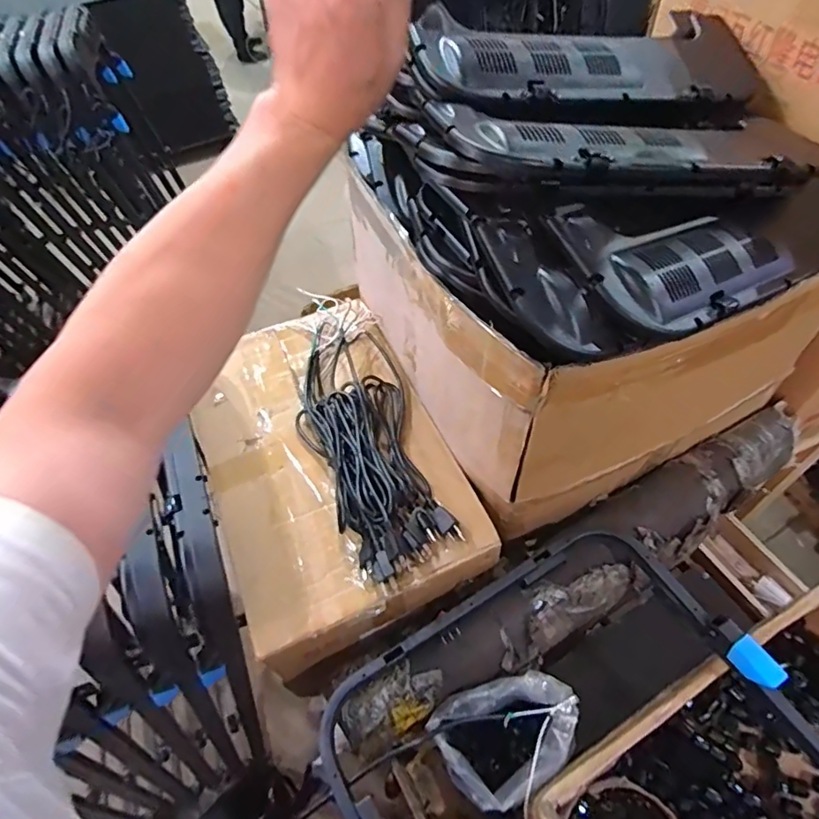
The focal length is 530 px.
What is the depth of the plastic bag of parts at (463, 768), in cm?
69.8
